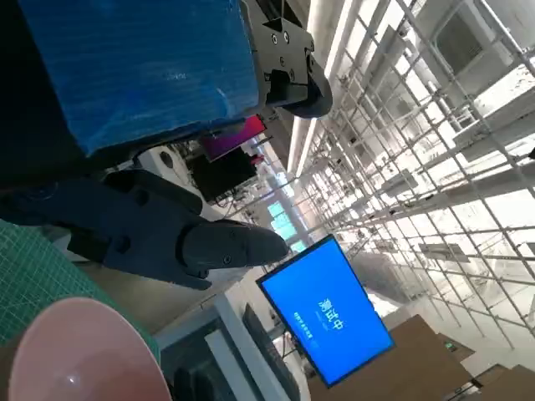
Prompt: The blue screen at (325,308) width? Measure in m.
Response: It's about 0.316 meters across.

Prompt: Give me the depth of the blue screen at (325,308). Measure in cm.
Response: Estimated at 121.2 centimeters.

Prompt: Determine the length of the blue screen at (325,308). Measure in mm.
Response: Around 487 millimeters, longest side.

